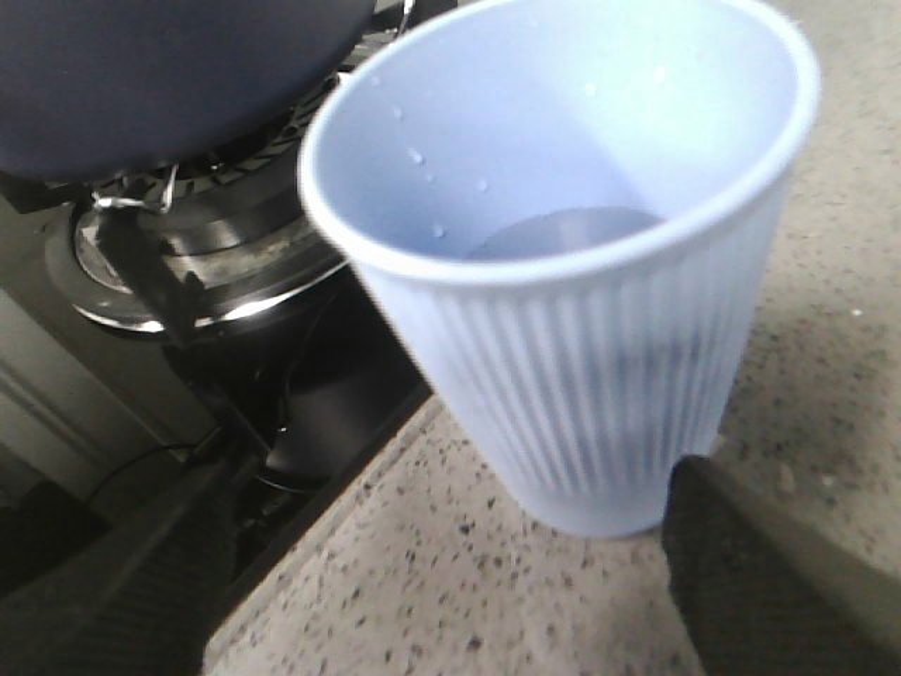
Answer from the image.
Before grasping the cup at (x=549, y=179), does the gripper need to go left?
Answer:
no
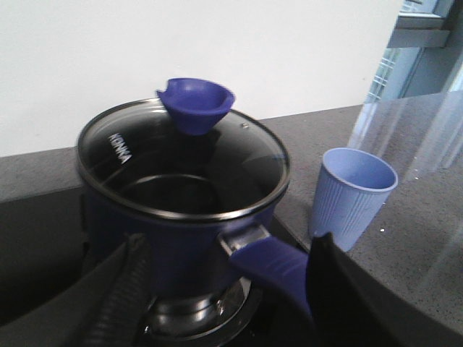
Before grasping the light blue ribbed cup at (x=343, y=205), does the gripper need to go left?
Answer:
no
